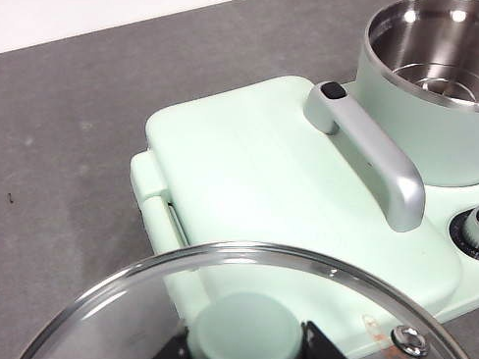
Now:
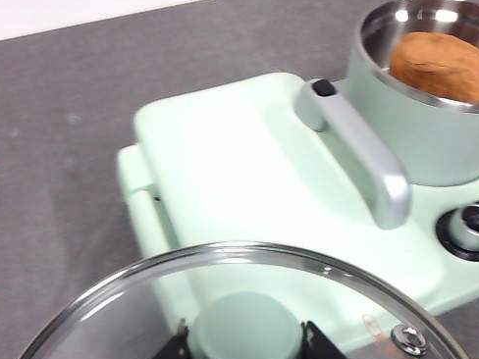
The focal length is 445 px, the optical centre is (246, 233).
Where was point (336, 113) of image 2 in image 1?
[346, 115]
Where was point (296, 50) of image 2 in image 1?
[306, 53]
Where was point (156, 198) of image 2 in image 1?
[169, 204]
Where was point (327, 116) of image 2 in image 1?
[337, 118]
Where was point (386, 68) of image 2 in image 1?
[396, 69]
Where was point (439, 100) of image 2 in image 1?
[450, 100]
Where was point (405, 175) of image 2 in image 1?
[418, 176]
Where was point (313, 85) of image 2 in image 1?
[322, 88]
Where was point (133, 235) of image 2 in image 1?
[147, 241]
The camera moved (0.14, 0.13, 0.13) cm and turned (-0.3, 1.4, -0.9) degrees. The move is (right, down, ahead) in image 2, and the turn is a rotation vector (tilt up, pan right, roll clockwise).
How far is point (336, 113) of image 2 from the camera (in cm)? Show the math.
Same point in image 1: (346, 115)
Lens distortion: small
Corrected for the turn = (346, 115) rotated by (0.3, -1.4, 0.9) degrees = (337, 115)
Parallax in y = 115 - 113 = 2 px, too small to triangulate
Estimated depth ≈ 33.6 cm
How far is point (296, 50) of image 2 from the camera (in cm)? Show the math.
Same point in image 1: (306, 53)
Lens distortion: small
Corrected for the turn = (306, 53) rotated by (0.3, -1.4, 0.9) degrees = (298, 52)
Parallax in x = 298 - 296 = 2 px, too small to triangulate
Estimated depth ≈ 60.3 cm
